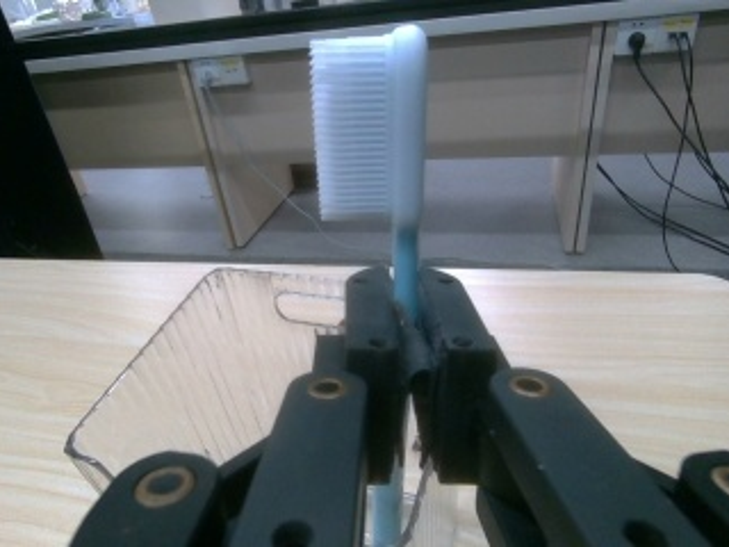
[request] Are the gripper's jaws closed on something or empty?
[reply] The gripper's jaws are closed on the handle of a brush.
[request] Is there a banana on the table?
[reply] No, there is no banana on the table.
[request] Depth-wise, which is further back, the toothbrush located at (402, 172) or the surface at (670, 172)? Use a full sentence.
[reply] Of the toothbrush located at (402, 172) and the surface at (670, 172), the one with the larger depth is the surface at (670, 172).
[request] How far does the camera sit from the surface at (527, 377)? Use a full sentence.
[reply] The z-distance from the camera to the surface at (527, 377) is 0.074 meters.
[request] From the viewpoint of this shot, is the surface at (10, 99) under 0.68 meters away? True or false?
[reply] false
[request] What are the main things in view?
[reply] A blue and white brush, a black gripper, a clear ribbed plastic container, a pale wooden table, and desks with cables and sockets behind.
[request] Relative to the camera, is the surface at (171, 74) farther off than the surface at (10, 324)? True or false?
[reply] true
